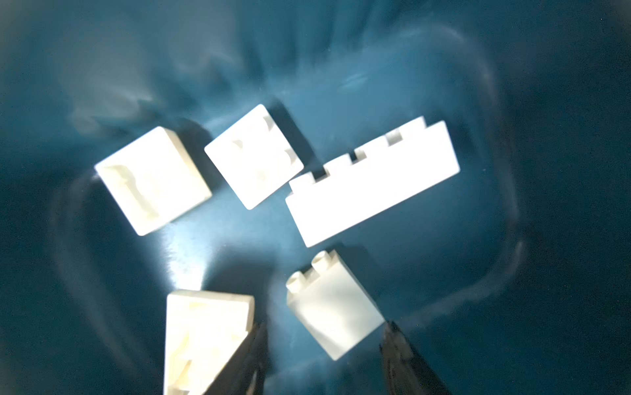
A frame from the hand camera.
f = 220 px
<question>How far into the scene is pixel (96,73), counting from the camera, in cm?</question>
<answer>Approximately 6.3 centimetres.</answer>
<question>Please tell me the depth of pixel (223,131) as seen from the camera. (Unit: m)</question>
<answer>Roughly 0.104 metres from the viewpoint.</answer>
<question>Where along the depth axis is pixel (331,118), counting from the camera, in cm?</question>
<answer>Looks like 10.6 centimetres.</answer>
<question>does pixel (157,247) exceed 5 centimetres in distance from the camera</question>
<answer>Yep</answer>
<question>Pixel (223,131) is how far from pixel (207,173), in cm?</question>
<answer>Just about 2.0 centimetres.</answer>
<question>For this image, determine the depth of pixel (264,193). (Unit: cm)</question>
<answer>Looks like 10.0 centimetres.</answer>
